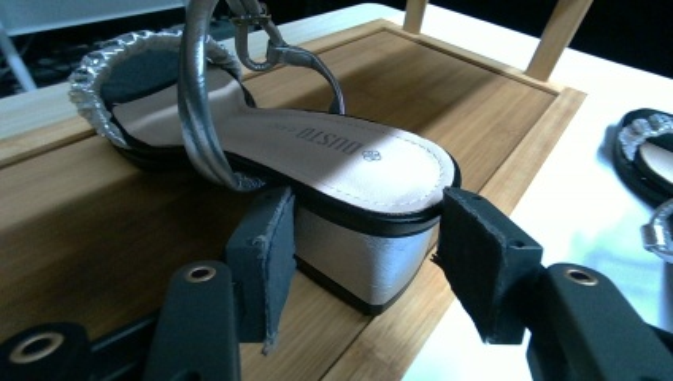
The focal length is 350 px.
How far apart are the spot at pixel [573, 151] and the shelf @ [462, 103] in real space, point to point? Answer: 3.5 in.
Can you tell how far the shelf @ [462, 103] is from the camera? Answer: 11.1 in.
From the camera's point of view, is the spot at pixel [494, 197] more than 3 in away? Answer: Yes.
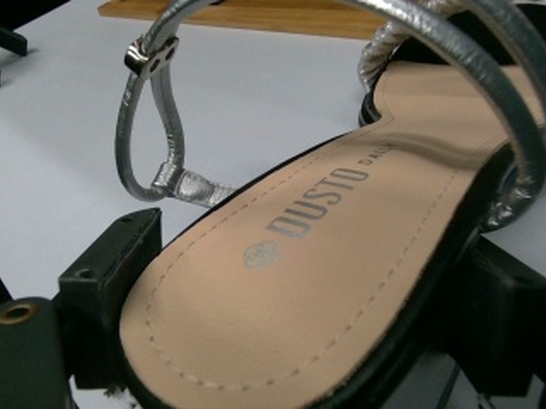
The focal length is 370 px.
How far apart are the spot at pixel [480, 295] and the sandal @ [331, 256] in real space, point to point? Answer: 1.1 in.
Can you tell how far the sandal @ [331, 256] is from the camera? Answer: 2.8 in.
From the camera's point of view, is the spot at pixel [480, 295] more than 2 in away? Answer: Yes.
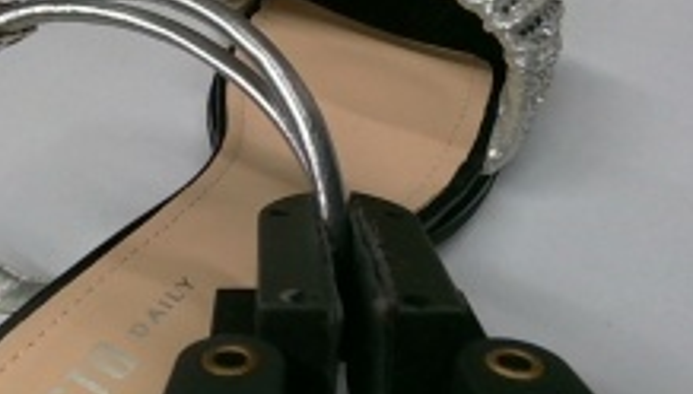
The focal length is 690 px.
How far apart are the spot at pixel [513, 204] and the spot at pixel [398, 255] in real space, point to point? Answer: 4.2 in.
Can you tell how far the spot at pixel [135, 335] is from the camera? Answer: 4.0 in.
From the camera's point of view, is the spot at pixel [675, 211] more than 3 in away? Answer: Yes.
